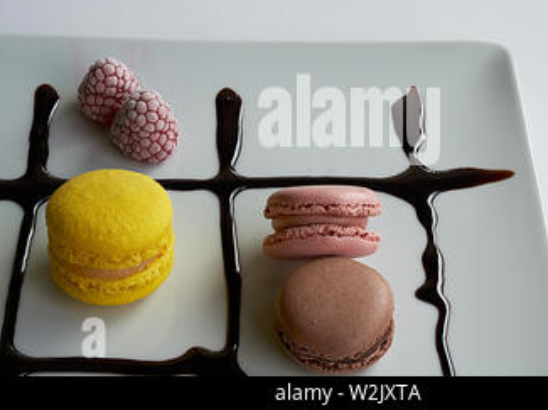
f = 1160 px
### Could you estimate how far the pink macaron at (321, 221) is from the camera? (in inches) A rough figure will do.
roughly 17 inches

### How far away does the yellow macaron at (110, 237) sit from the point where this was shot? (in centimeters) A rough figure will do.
roughly 40 centimeters

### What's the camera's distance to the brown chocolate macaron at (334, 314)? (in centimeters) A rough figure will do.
roughly 41 centimeters

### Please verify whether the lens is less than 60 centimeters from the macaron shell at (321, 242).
yes

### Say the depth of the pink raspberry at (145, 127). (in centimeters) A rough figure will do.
roughly 45 centimeters

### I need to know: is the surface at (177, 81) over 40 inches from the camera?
no

